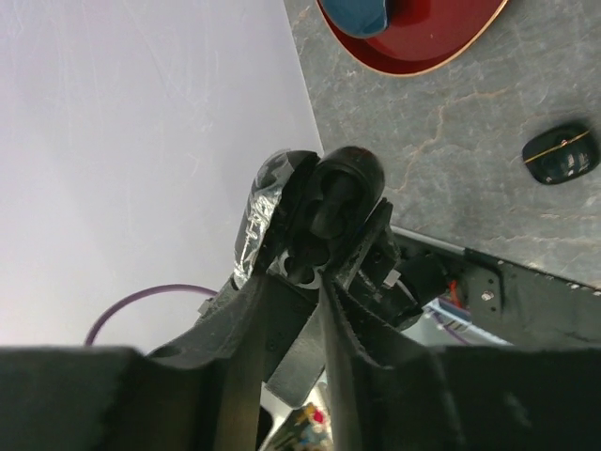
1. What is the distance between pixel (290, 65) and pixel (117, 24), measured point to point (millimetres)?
275 millimetres
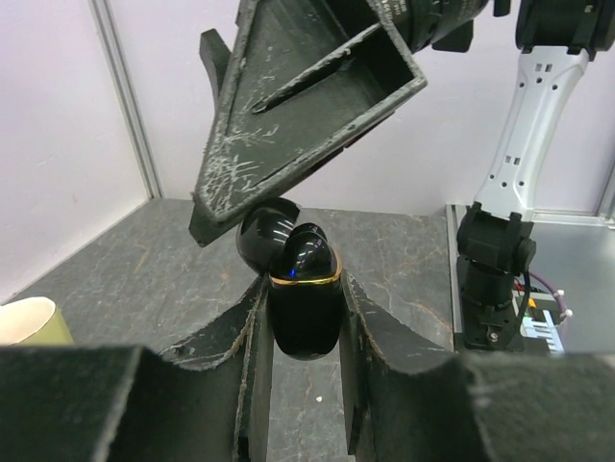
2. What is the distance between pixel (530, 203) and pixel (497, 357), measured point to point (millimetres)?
475 millimetres
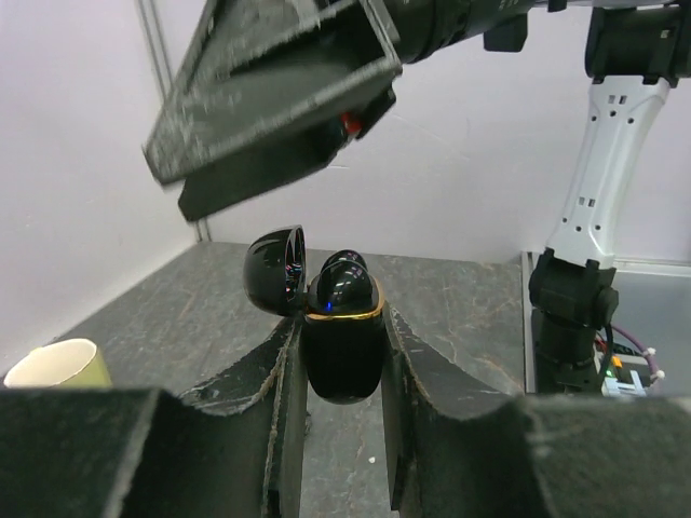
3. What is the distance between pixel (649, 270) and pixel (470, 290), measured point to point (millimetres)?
315 millimetres
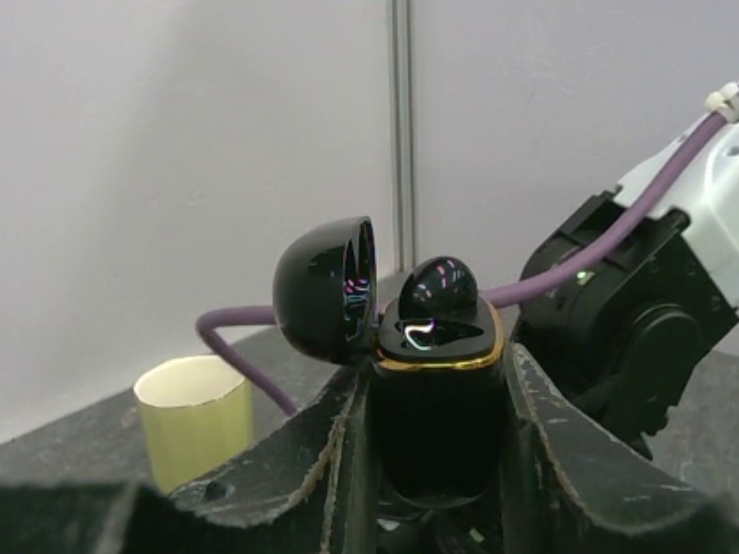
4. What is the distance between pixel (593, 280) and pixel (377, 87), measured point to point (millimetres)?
801 millimetres
